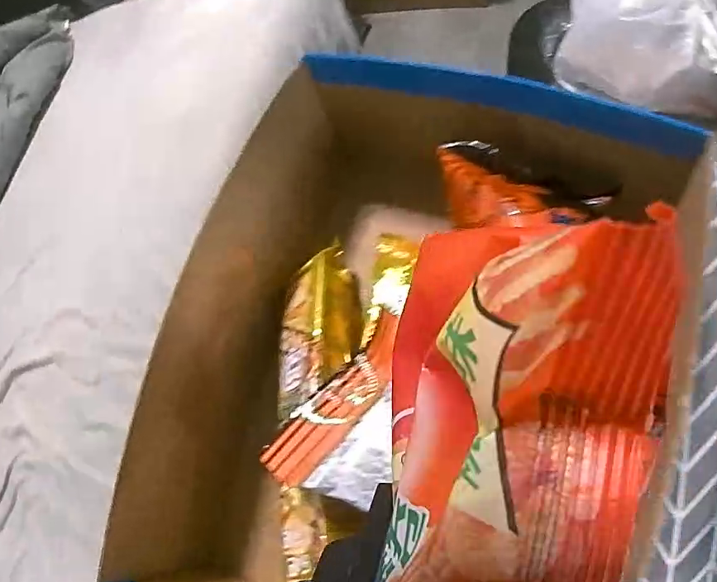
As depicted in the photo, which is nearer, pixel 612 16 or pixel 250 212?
pixel 250 212

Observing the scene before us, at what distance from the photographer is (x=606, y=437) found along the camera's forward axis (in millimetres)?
55

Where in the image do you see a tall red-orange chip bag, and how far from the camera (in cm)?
(531,441), 5.9 cm

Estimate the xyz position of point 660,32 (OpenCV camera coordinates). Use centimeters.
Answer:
(30.1, -29.6, 42.8)

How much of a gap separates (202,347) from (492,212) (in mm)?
158

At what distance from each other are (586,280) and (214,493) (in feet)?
0.90

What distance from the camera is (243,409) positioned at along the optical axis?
11.65 inches

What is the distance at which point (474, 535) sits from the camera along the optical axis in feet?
0.19

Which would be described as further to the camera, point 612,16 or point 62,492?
point 62,492

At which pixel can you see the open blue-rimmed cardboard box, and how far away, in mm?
(507, 88), 227 mm

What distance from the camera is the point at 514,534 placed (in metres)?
0.06

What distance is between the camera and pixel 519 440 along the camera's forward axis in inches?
2.33

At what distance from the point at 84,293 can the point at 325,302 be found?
2.009ft

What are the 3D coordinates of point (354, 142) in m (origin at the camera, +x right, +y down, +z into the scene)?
(-0.005, -0.097, 0.323)

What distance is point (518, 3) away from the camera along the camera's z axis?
4.257 feet

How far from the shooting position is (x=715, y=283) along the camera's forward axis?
26.4 centimetres

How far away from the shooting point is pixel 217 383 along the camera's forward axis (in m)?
0.27

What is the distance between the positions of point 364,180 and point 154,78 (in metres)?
0.74

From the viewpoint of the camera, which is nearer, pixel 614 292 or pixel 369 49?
pixel 614 292

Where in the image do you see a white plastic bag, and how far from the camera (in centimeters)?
(654, 33), 43.0 centimeters
